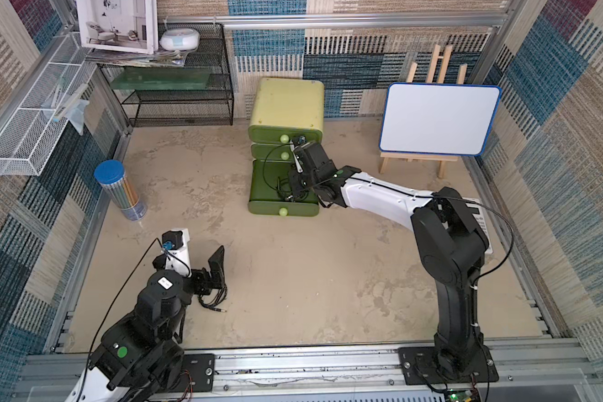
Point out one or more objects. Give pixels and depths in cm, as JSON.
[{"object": "black wire mesh shelf", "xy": [185, 87], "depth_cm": 95.8}, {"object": "white wire basket", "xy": [24, 148], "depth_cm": 71.3}, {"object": "green tray on shelf", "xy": [173, 78], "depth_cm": 100.4}, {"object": "blue framed whiteboard", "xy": [410, 116], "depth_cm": 98.0}, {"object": "pencil cup blue lid", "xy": [111, 174], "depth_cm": 84.9}, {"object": "white oval box", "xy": [181, 38], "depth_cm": 87.7}]
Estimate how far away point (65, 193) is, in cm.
92.8
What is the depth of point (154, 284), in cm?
56.1
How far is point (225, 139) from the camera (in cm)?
118.5
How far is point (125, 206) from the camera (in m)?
0.93
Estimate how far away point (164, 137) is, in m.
1.20
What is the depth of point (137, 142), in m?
1.19
